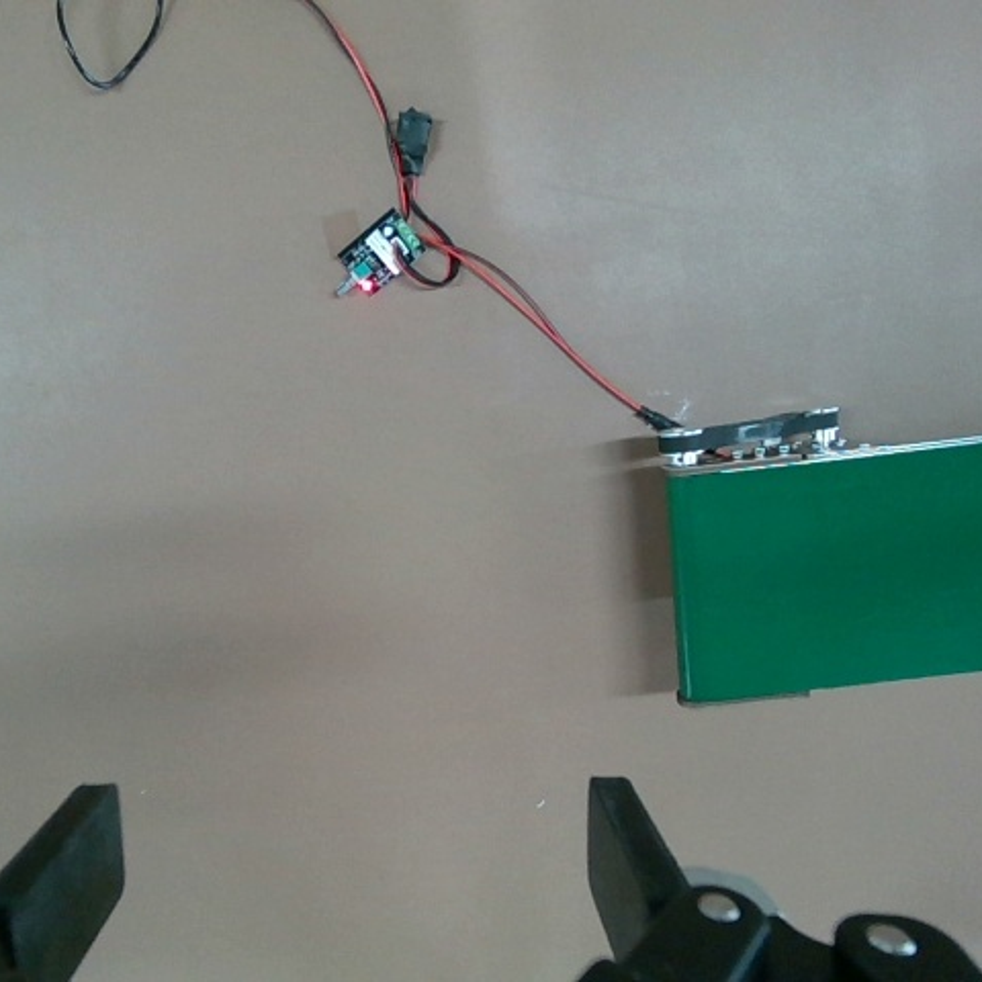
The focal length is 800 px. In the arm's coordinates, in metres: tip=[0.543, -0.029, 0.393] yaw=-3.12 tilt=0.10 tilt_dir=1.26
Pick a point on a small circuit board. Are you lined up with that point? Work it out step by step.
Small circuit board: at (377, 256)
Spot straight below the gripper: (413, 484)
Error right in the picture ≈ -0.021 m
Error up in the picture ≈ 0.153 m
Picture right, in the arm's axes = (cos(yaw), sin(yaw)) = (cos(-3.12), sin(-3.12)) = (-1.000, -0.022)
Picture up, in the arm's axes = (-sin(yaw), cos(yaw)) = (0.022, -1.000)
Move = error right × picture right + error up × picture up = -0.021 × (-1.000, -0.022) + 0.153 × (0.022, -1.000) = (0.024, -0.153) m
Goal = tip + move = (0.543, -0.029) + (0.024, -0.153) = (0.567, -0.182) m
Distance to move = √(0.024² + (-0.153)²) = 0.155 m
Lined up (within 0.02 m)? 0.155 ≥ 0.02, so no
